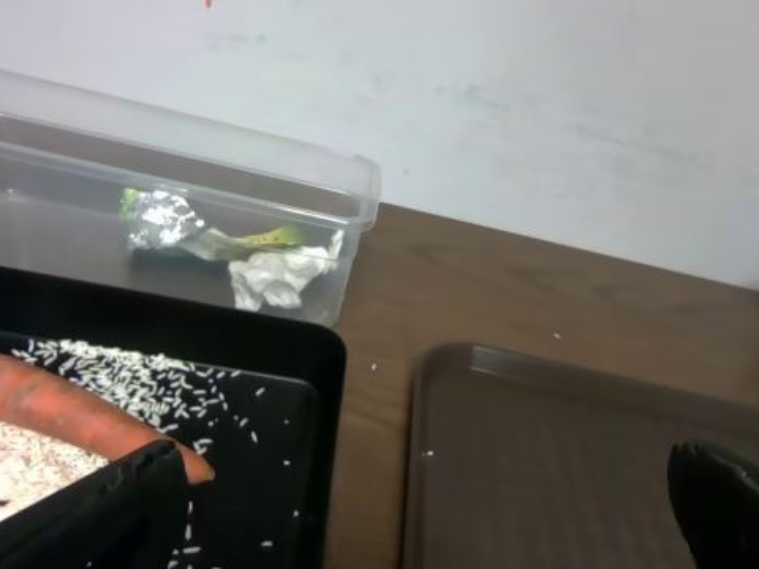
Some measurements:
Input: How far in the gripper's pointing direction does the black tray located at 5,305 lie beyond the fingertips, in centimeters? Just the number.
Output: 19.1
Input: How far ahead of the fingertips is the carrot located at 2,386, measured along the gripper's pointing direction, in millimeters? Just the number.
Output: 127
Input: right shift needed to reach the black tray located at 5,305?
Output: no
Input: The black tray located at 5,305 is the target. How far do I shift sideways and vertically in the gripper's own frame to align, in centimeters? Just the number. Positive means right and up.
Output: [-24.6, -7.0]
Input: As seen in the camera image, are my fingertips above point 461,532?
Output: yes
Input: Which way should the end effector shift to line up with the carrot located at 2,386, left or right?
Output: left
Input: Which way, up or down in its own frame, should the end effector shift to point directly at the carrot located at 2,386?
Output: down
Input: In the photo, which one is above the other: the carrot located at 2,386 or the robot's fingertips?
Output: the carrot located at 2,386
